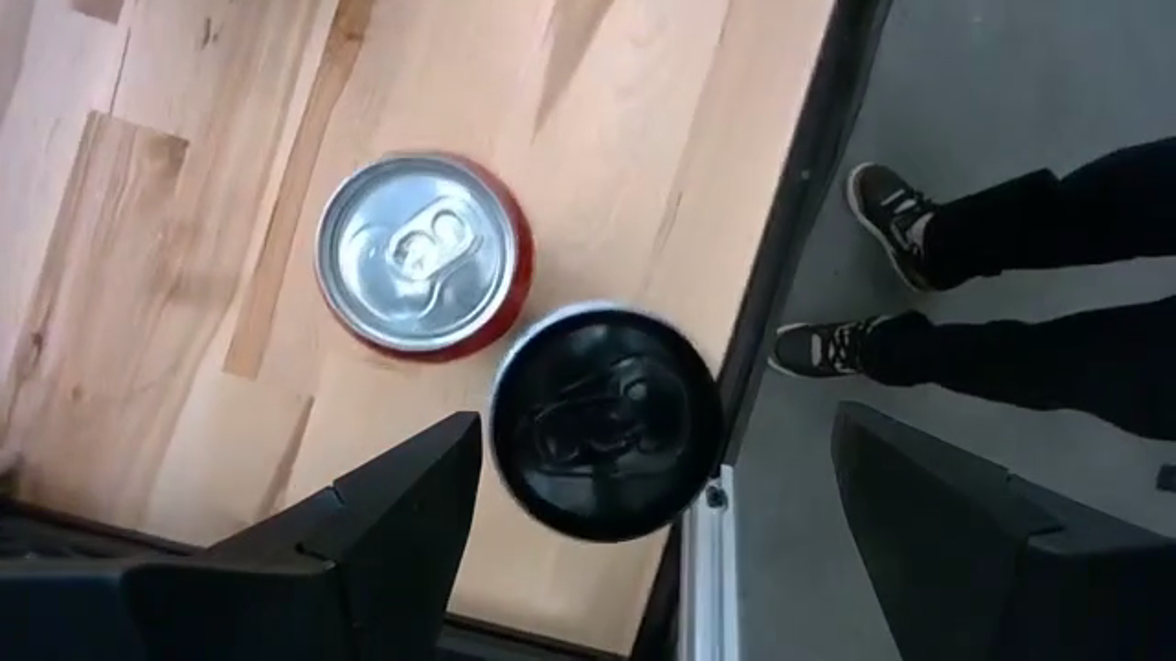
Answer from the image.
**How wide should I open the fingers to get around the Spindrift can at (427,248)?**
6.0 cm

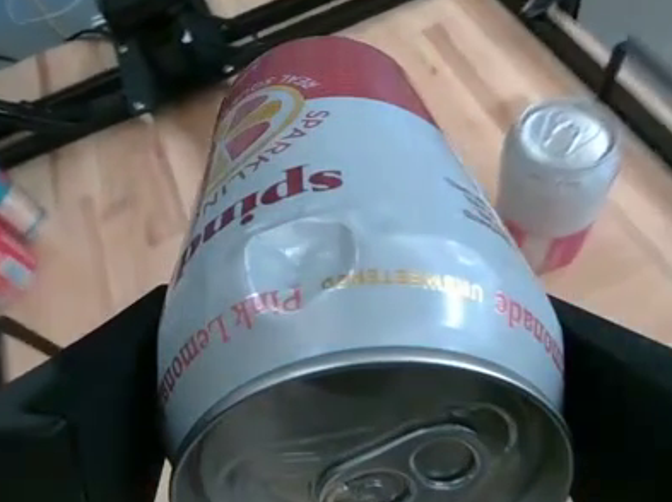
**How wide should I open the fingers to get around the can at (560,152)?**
6.0 cm

